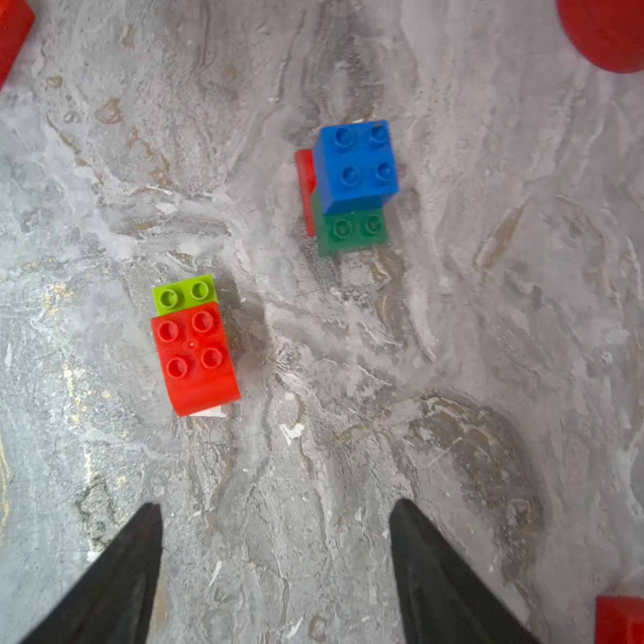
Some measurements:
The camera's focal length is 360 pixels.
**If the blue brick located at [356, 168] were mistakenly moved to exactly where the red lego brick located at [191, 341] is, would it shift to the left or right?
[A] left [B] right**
[A]

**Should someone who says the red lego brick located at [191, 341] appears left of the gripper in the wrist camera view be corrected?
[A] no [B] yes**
[A]

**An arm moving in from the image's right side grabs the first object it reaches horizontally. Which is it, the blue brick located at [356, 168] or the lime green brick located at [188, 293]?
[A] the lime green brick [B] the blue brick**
[B]

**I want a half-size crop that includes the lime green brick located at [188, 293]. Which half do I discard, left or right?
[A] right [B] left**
[A]

